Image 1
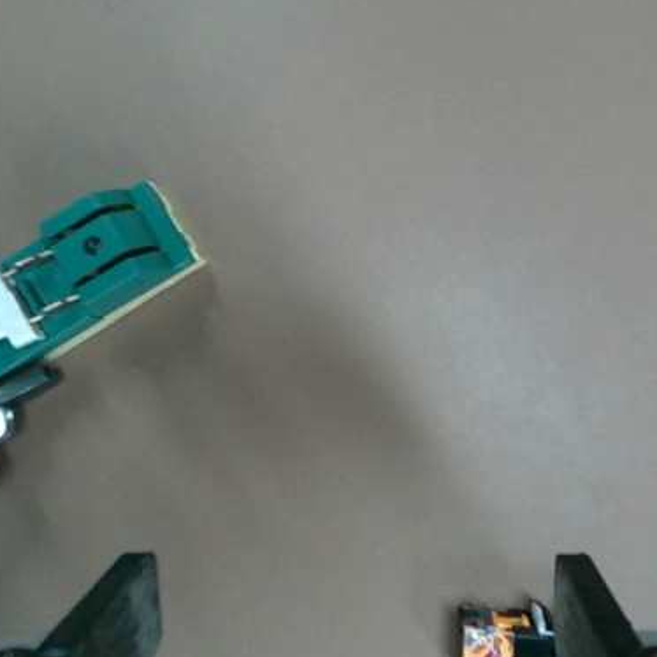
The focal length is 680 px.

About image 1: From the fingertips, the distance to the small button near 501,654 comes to 18.4 centimetres.
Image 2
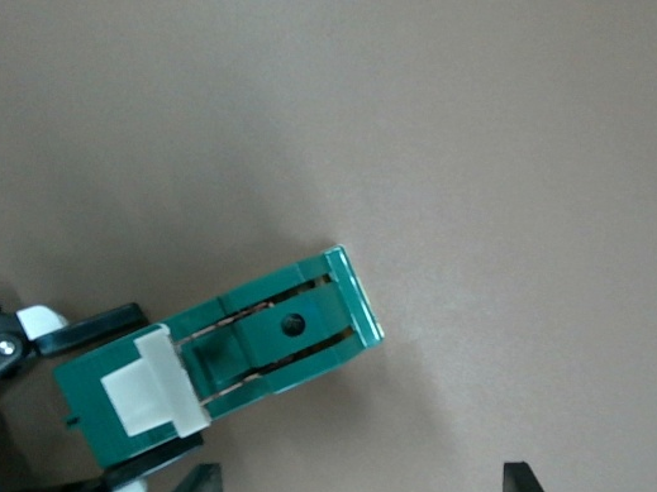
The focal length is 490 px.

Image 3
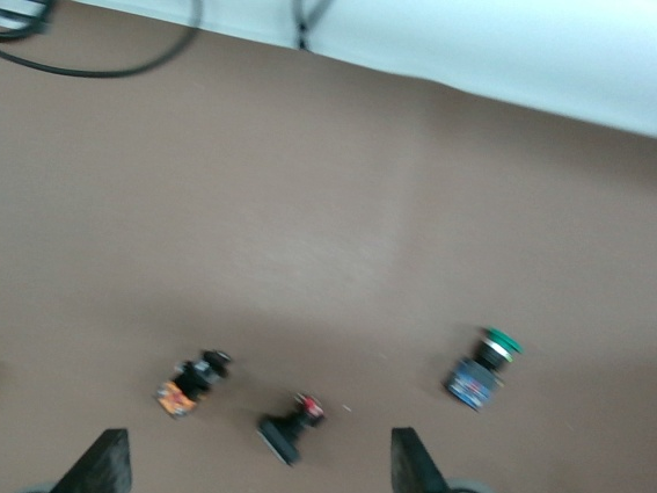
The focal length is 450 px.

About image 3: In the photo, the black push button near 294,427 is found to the right of the gripper.
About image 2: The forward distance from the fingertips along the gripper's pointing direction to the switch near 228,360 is 2.8 centimetres.
